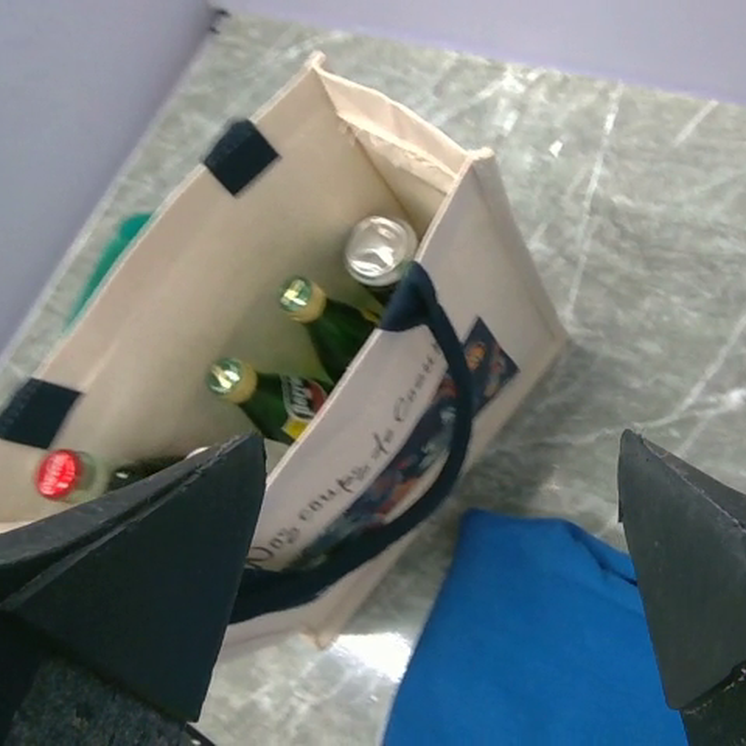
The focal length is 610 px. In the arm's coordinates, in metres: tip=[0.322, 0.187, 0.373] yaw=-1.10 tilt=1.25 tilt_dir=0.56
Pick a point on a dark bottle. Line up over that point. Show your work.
Dark bottle: pixel (76, 477)
Spot straight below the gripper: (571, 545)
Error right in the picture ~ -0.239 m
Error up in the picture ~ 0.024 m
Picture right, in the arm's axes = (cos(yaw), sin(yaw)) = (cos(-1.10), sin(-1.10)) = (0.454, -0.891)
Picture up, in the arm's axes = (-sin(yaw), cos(yaw)) = (0.891, 0.454)
Move = error right * picture right + error up * picture up = -0.239 * (0.454, -0.891) + 0.024 * (0.891, 0.454) = (-0.087, 0.224) m
Goal = tip + move = (0.322, 0.187) + (-0.087, 0.224) = (0.235, 0.411) m
Distance to move = sqrt((-0.087)**2 + 0.224**2) = 0.240 m
Lined up already (within 0.02 m)? 0.240 >= 0.02, so no
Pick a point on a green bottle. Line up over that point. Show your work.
Green bottle: pixel (339, 327)
Spot straight below the gripper: (571, 545)
Error right in the picture ~ -0.141 m
Error up in the picture ~ 0.142 m
Picture right, in the arm's axes = (cos(yaw), sin(yaw)) = (cos(-1.10), sin(-1.10)) = (0.454, -0.891)
Picture up, in the arm's axes = (-sin(yaw), cos(yaw)) = (0.891, 0.454)
Move = error right * picture right + error up * picture up = -0.141 * (0.454, -0.891) + 0.142 * (0.891, 0.454) = (0.063, 0.190) m
Goal = tip + move = (0.322, 0.187) + (0.063, 0.190) = (0.385, 0.377) m
Distance to move = sqrt(0.063**2 + 0.190**2) = 0.200 m
Lined up already (within 0.02 m)? 0.200 >= 0.02, so no
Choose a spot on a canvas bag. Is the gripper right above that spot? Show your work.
Canvas bag: pixel (331, 156)
Spot straight below the gripper: (571, 545)
Error right in the picture ~ -0.125 m
Error up in the picture ~ 0.237 m
Picture right, in the arm's axes = (cos(yaw), sin(yaw)) = (cos(-1.10), sin(-1.10)) = (0.454, -0.891)
Picture up, in the arm's axes = (-sin(yaw), cos(yaw)) = (0.891, 0.454)
Move = error right * picture right + error up * picture up = -0.125 * (0.454, -0.891) + 0.237 * (0.891, 0.454) = (0.154, 0.219) m
Goal = tip + move = (0.322, 0.187) + (0.154, 0.219) = (0.476, 0.406) m
Distance to move = sqrt(0.154**2 + 0.219**2) = 0.268 m
Lined up (within 0.02 m)? 0.268 >= 0.02, so no
